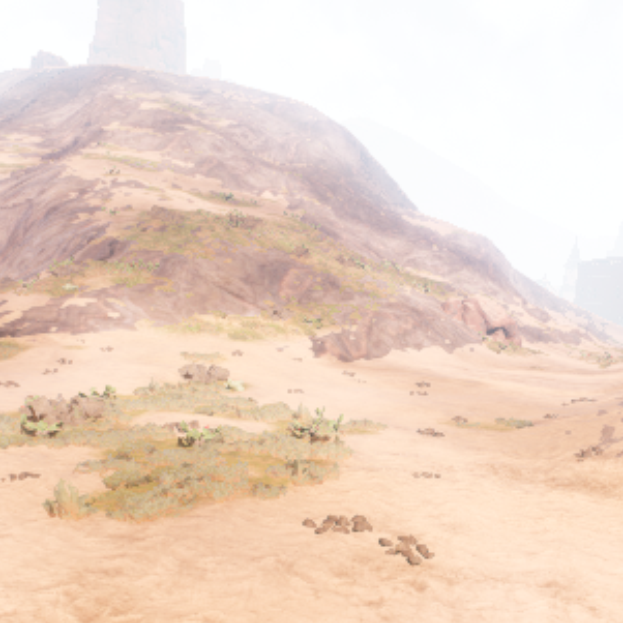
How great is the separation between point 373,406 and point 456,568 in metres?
10.7

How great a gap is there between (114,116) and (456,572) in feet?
209

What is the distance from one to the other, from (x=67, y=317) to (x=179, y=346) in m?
4.21

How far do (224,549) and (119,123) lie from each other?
60.9 meters

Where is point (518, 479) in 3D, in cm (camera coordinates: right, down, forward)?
(346, 280, 1041)

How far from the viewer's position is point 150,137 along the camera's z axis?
60402 mm

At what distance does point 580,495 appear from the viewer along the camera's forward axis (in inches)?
370

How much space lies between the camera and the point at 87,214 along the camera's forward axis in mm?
38252

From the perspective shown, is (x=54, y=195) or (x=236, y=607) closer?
(x=236, y=607)

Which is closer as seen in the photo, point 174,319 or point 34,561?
point 34,561

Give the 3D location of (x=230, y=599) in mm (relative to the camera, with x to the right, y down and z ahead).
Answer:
(-727, 2615, 5838)

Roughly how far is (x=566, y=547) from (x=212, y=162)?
53.8 meters

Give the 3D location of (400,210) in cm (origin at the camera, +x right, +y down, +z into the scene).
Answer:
(938, -977, 6900)

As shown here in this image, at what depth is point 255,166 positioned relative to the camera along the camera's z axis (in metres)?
60.7

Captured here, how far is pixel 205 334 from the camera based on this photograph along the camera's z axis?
2561 centimetres

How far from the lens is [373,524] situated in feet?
26.1

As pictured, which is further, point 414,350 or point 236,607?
point 414,350

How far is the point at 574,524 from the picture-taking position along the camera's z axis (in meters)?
8.03

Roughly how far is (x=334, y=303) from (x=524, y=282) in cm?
4530

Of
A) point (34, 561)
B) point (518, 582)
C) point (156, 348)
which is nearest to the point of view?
point (518, 582)

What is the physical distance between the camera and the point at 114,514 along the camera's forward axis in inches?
313

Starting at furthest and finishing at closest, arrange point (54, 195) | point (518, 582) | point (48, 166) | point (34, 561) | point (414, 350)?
1. point (48, 166)
2. point (54, 195)
3. point (414, 350)
4. point (34, 561)
5. point (518, 582)

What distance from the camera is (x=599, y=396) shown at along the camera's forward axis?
68.1ft
